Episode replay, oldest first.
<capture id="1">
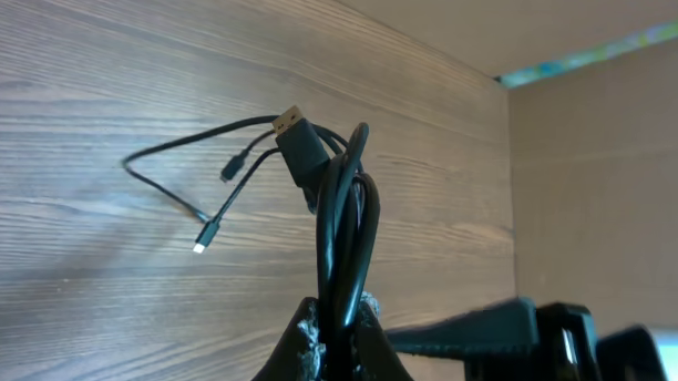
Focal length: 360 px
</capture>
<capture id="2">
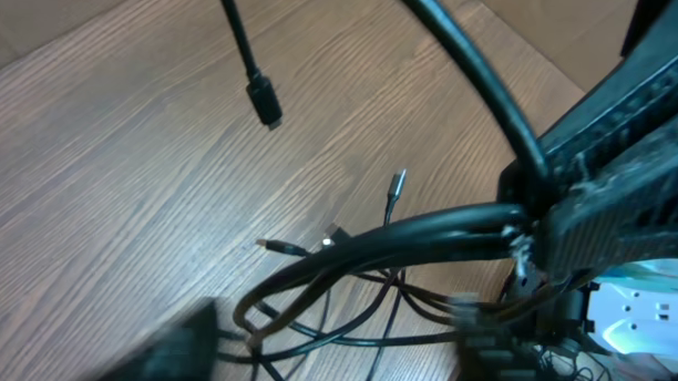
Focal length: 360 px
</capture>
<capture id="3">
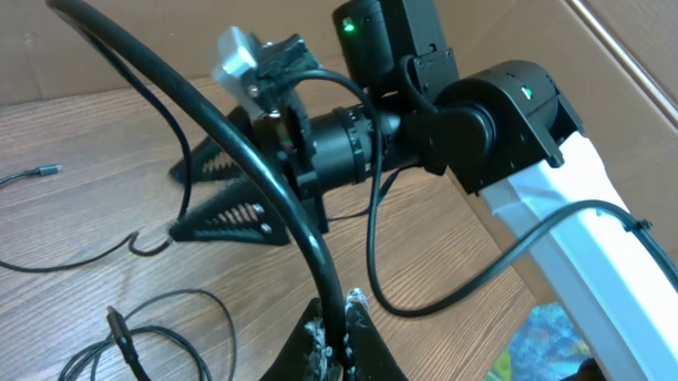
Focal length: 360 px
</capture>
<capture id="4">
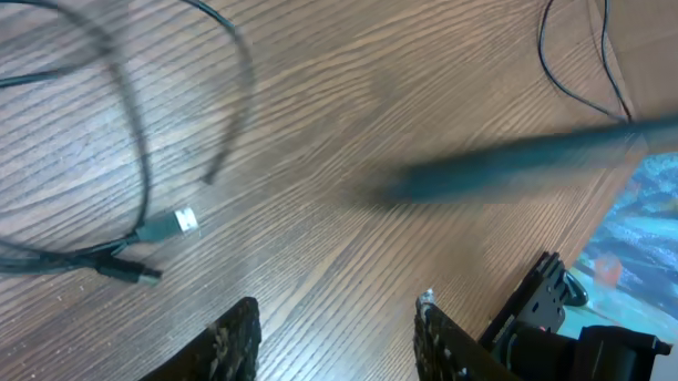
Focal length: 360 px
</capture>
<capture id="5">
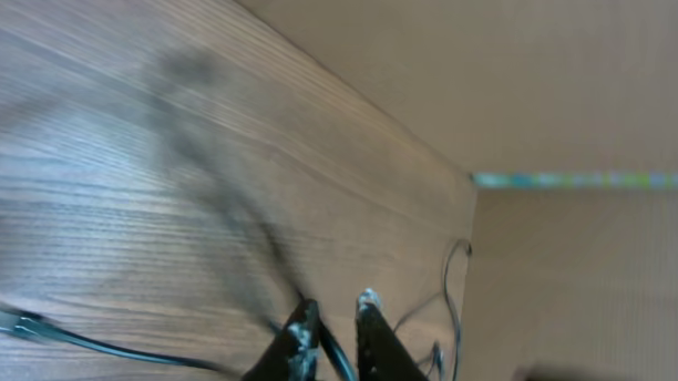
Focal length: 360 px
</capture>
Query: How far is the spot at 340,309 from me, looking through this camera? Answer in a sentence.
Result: The range from the camera to the spot at 340,309 is 59.4 centimeters.
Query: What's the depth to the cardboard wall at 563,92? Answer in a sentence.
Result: Along the camera's viewing axis, the cardboard wall at 563,92 is 51.2 centimeters out.
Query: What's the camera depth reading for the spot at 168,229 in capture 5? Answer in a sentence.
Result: Along the camera's viewing axis, the spot at 168,229 in capture 5 is 40.1 centimeters out.
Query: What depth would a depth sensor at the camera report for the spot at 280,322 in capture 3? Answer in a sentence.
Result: The distance from the camera to the spot at 280,322 in capture 3 comes out to 57.6 centimeters.
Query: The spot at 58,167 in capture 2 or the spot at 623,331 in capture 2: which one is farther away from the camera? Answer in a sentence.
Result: Between the spot at 58,167 in capture 2 and the spot at 623,331 in capture 2, the more distant from the lens is the spot at 58,167 in capture 2.
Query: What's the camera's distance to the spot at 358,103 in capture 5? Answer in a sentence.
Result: In camera coordinates, the spot at 358,103 in capture 5 has a depth of 63.1 centimeters.
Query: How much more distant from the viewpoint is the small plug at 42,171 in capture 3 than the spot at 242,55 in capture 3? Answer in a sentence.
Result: Taking the spot at 242,55 in capture 3 as the reference, the small plug at 42,171 in capture 3 is farther away by 32.4 centimeters.
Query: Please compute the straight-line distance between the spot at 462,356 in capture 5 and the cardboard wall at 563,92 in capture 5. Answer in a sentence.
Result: Taking depth into account, the spot at 462,356 in capture 5 and the cardboard wall at 563,92 in capture 5 are 66.3 centimeters apart.
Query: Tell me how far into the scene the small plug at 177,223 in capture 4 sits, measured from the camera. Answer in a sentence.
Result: The depth at the small plug at 177,223 in capture 4 is 27.5 centimeters.
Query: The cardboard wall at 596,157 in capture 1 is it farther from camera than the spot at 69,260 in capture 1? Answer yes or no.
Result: yes
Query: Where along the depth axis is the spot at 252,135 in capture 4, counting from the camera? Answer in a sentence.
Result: Seen from the camera, the spot at 252,135 in capture 4 lies at a depth of 30.8 centimeters.
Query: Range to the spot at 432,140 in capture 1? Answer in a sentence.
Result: The distance from the camera to the spot at 432,140 in capture 1 is 75.3 centimeters.
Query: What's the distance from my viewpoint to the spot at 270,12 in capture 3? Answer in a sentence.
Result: The distance between the lens and the spot at 270,12 in capture 3 is 69.1 centimeters.
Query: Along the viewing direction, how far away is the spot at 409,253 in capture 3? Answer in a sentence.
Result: The spot at 409,253 in capture 3 has a depth from the camera of 76.6 centimeters.
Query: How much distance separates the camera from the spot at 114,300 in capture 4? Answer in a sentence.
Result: The camera is separated from the spot at 114,300 in capture 4 by 25.1 centimeters.
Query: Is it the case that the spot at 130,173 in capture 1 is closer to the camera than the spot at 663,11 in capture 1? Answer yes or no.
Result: yes
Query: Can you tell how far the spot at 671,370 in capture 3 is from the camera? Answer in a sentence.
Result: Seen from the camera, the spot at 671,370 in capture 3 lies at a depth of 19.6 centimeters.
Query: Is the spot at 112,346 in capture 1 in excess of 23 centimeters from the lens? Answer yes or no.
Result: yes
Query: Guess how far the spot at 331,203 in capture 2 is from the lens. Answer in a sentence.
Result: Relative to the camera, the spot at 331,203 in capture 2 sits at a depth of 54.4 centimeters.
